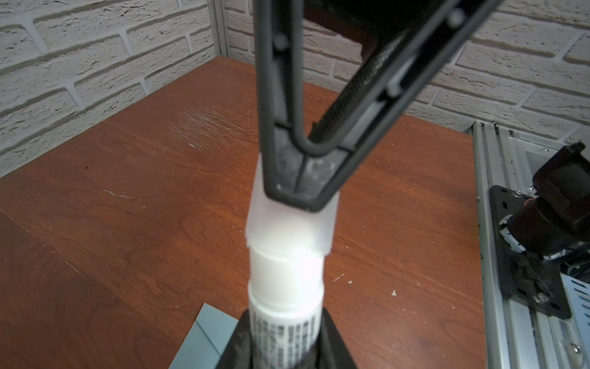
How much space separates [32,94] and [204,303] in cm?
45.1

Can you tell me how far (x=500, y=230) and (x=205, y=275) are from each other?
43.6 cm

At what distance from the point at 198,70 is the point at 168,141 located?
283 mm

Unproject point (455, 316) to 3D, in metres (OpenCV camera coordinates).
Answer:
(0.198, 0.153, 0.281)

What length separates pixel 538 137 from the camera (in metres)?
0.540

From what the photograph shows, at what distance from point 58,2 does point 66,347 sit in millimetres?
491

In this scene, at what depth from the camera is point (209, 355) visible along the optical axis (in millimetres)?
226

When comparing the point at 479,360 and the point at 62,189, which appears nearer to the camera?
the point at 479,360

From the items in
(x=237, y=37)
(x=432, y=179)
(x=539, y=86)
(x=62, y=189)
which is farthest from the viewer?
(x=237, y=37)

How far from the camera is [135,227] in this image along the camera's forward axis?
1.014 ft

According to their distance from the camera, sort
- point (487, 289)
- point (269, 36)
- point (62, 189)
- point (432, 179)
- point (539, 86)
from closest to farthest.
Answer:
1. point (269, 36)
2. point (487, 289)
3. point (62, 189)
4. point (432, 179)
5. point (539, 86)

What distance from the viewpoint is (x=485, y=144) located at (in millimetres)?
516

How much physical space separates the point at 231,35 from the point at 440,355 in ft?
2.712

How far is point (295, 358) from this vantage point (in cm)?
7.0

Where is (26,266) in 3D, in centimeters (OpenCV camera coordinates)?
(-33.6, 9.5, 26.2)

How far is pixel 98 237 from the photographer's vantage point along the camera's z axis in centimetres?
29.4

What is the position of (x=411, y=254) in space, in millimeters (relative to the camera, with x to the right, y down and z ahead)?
(167, 95, 328)

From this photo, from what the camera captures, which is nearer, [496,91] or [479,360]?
[479,360]

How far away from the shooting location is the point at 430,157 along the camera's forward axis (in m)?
0.472

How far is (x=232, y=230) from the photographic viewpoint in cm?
32.1

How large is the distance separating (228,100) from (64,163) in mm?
325

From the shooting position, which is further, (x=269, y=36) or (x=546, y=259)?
(x=546, y=259)

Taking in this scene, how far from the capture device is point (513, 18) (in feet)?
1.438
